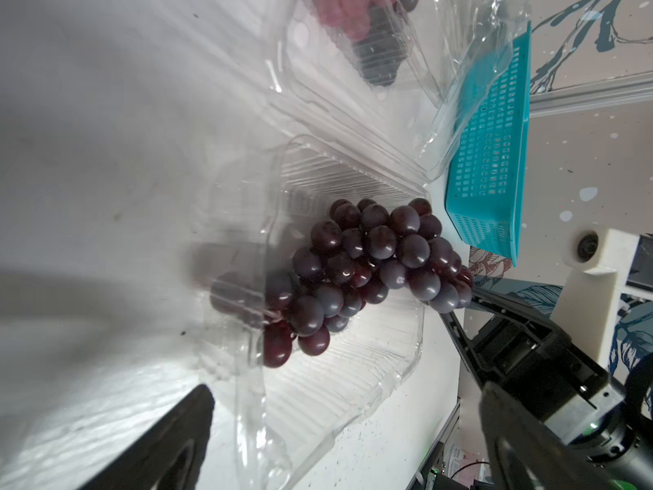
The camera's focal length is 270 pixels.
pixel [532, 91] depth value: 65.0 centimeters.
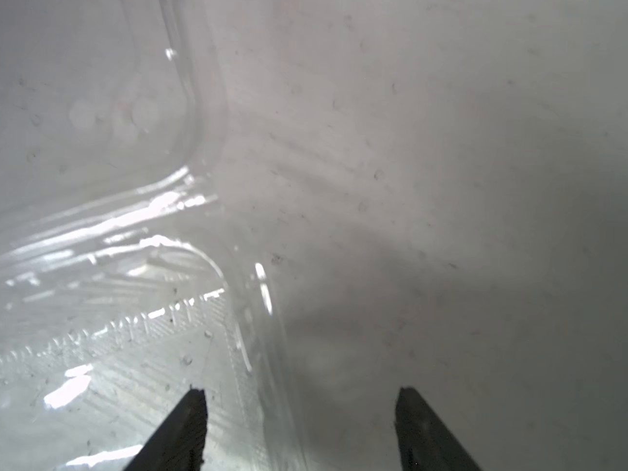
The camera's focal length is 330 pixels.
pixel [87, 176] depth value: 12.8 centimeters.
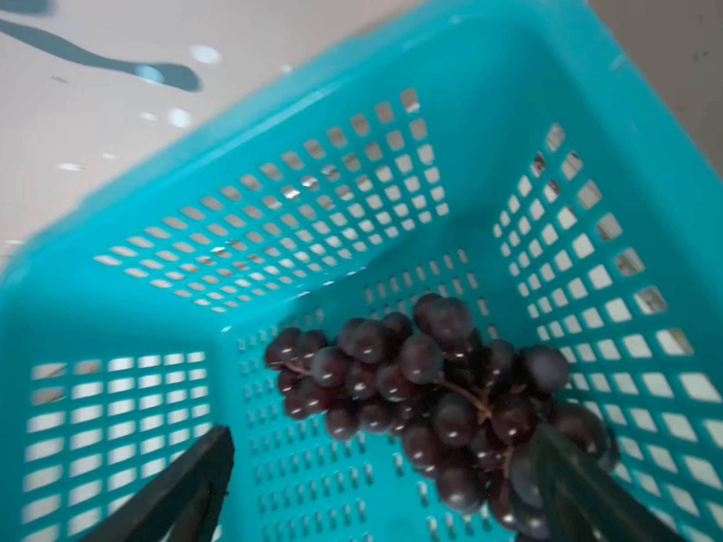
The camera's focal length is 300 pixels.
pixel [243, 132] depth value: 11.7 centimeters.
